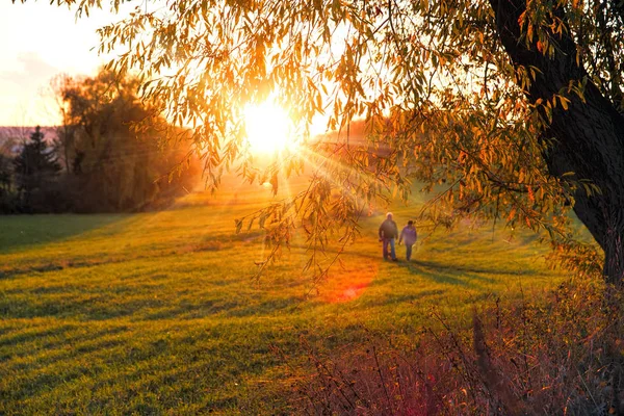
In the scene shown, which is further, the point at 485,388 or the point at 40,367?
the point at 40,367

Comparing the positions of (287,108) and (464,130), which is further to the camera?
(464,130)

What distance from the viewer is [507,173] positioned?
7965 millimetres

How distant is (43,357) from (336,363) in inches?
256

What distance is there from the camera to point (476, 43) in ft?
17.7

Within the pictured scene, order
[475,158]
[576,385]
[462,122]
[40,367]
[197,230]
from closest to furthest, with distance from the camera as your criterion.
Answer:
[576,385] → [475,158] → [462,122] → [40,367] → [197,230]

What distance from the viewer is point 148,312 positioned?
1262 cm

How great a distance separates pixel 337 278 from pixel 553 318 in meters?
11.7

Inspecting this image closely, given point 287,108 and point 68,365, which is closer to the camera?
point 287,108

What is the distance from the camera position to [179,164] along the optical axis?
5324 mm

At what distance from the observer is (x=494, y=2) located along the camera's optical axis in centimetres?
596

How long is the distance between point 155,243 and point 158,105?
24.0 m

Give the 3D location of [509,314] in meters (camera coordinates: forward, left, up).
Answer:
(6.50, -2.69, -1.46)

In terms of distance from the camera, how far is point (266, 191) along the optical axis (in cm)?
6500

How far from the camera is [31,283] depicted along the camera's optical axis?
1670 cm

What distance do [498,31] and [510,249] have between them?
66.6ft

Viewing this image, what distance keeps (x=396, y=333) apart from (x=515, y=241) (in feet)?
65.0

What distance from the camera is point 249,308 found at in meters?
12.6

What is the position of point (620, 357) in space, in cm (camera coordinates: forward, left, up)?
(483, -313, -151)

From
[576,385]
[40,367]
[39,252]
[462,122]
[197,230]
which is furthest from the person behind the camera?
[197,230]

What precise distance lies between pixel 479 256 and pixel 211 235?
1670 cm

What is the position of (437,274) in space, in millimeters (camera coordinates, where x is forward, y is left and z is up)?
(17219, -4530, -2387)

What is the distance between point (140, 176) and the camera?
51.6 meters
